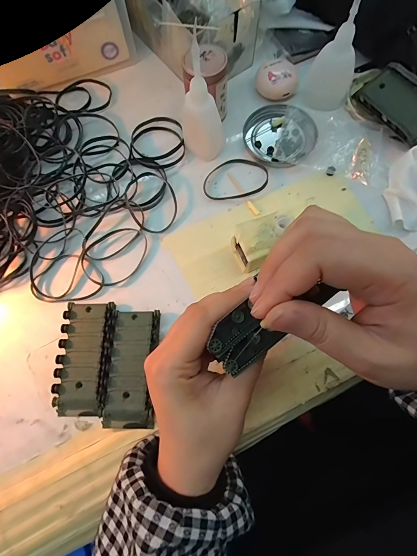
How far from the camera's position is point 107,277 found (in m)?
0.298

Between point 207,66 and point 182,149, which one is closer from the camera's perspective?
point 207,66

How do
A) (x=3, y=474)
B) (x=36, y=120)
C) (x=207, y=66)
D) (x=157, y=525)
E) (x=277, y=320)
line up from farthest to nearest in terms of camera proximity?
(x=36, y=120) > (x=207, y=66) > (x=3, y=474) > (x=157, y=525) > (x=277, y=320)

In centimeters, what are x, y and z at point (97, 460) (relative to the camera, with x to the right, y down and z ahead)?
(-9.0, 14.8, 24.5)

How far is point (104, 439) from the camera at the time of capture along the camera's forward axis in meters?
0.251

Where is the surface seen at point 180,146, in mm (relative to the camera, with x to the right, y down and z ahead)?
(-31, -149, 340)

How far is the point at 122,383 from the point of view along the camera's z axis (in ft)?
0.827

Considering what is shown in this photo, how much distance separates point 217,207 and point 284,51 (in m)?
0.228

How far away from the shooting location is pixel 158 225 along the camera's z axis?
0.310 metres

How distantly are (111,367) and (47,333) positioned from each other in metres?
0.076

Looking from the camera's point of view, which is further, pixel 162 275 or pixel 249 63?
pixel 249 63

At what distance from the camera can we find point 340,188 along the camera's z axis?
0.317m

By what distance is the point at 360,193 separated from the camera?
1.018 feet

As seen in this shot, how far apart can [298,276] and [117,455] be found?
0.695 feet

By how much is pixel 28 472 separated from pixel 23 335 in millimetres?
115

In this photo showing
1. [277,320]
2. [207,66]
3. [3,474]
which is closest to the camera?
[277,320]

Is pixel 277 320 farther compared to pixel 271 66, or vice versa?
pixel 271 66

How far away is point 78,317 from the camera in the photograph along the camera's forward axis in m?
0.277

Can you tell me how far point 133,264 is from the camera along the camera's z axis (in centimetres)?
30.3

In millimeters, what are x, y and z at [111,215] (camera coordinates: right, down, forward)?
(-102, -66, 317)

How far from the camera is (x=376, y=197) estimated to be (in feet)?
1.011

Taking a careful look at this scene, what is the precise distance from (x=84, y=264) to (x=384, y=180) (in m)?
0.316

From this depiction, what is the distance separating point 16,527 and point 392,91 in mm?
525
